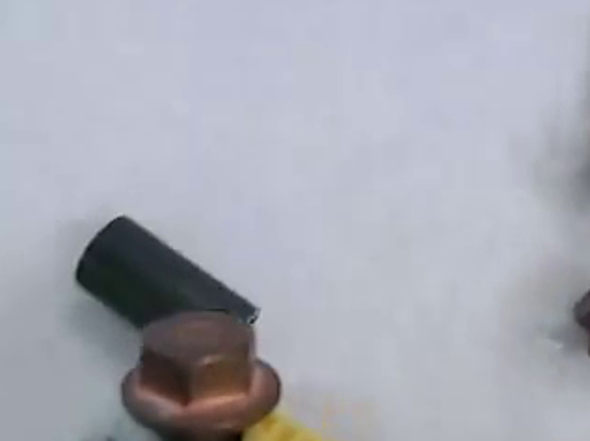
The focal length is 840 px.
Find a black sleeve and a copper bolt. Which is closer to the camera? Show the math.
Black sleeve: pixel (160, 276), depth ≈ 17.2 cm
Copper bolt: pixel (201, 374), depth ≈ 10.8 cm
Depths: 10.8 < 17.2
Closer to the camera: copper bolt
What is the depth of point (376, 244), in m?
0.184
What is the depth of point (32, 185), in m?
0.195
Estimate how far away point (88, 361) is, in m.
0.185
